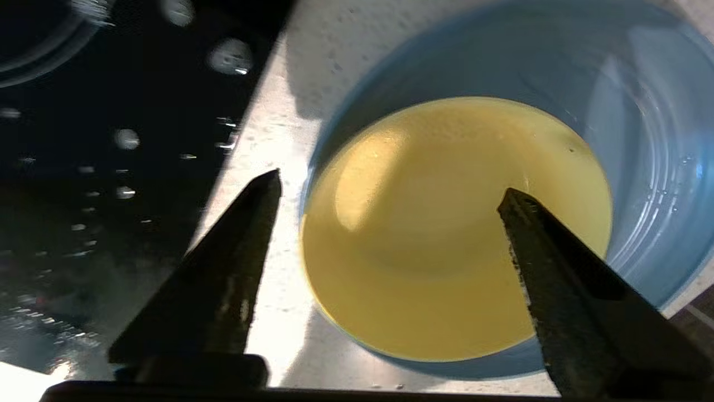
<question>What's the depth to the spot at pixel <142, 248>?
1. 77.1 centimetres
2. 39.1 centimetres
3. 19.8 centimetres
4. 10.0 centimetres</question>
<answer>3</answer>
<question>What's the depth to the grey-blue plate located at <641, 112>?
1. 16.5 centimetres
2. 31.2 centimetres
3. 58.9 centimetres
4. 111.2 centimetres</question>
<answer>1</answer>
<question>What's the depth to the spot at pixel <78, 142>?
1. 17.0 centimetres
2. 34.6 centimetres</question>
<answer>1</answer>
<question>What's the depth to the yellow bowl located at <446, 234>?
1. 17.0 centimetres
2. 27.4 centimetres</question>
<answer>1</answer>
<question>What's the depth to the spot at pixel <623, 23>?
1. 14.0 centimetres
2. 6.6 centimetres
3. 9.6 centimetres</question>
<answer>1</answer>
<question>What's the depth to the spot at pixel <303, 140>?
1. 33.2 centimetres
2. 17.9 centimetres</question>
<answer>2</answer>
